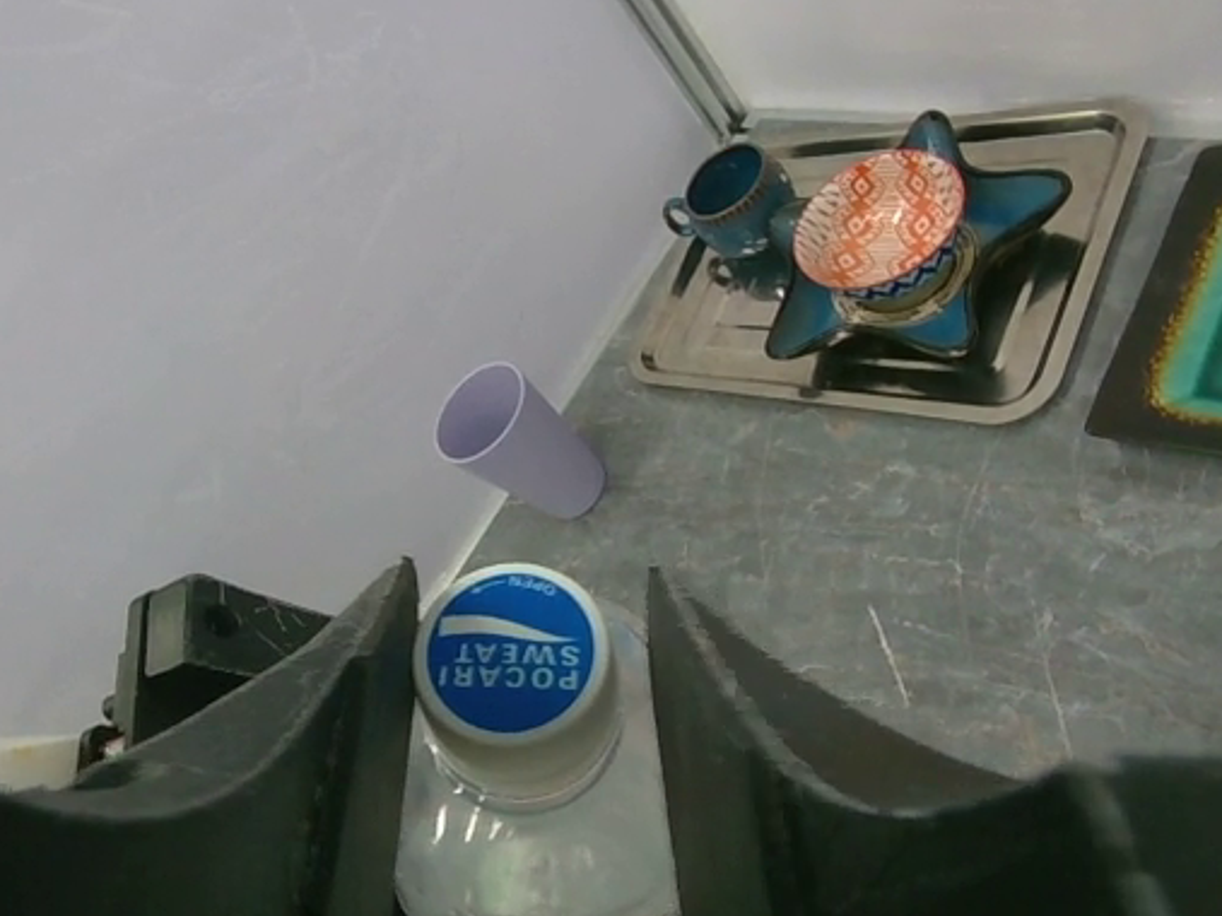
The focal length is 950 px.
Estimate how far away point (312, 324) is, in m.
0.76
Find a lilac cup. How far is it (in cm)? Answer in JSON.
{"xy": [521, 444], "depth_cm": 69.1}
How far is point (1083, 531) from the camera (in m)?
0.53
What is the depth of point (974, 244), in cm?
62.4
